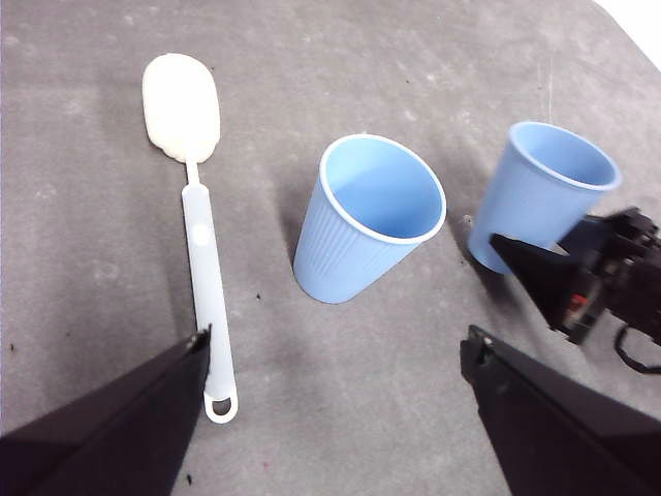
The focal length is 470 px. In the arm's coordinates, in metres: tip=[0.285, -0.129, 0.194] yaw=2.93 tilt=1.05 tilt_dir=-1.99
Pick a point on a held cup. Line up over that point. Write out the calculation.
Held cup: at (541, 191)
Spot straight below the gripper: (232, 479)
Error right in the image: about 0.172 m
Error up in the image: about 0.171 m
Image right, in the arm's axes = (cos(yaw), sin(yaw)) = (cos(2.93), sin(2.93)) = (-0.978, 0.210)
Image up, in the arm's axes = (-sin(yaw), cos(yaw)) = (-0.210, -0.978)
Move = error right * image right + error up * image up = 0.172 * (-0.978, 0.210) + 0.171 * (-0.210, -0.978) = (-0.204, -0.131) m
New position = tip + move = (0.285, -0.129) + (-0.204, -0.131) = (0.081, -0.260) m
Distance to move = sqrt((-0.204)^2 + (-0.131)^2) = 0.242 m
Lined up before the move (within 0.02 m)? 0.242 >= 0.02, so no
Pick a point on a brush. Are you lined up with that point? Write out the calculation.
Brush: at (199, 242)
Spot straight below the gripper: (232, 479)
Error right in the image: about -0.045 m
Error up in the image: about 0.138 m
Image right, in the arm's axes = (cos(yaw), sin(yaw)) = (cos(2.93), sin(2.93)) = (-0.978, 0.210)
Image up, in the arm's axes = (-sin(yaw), cos(yaw)) = (-0.210, -0.978)
Move = error right * image right + error up * image up = -0.045 * (-0.978, 0.210) + 0.138 * (-0.210, -0.978) = (0.015, -0.144) m
New position = tip + move = (0.285, -0.129) + (0.015, -0.144) = (0.300, -0.273) m
Distance to move = sqrt(0.015^2 + (-0.144)^2) = 0.145 m
Lined up (within 0.02 m)? 0.145 >= 0.02, so no
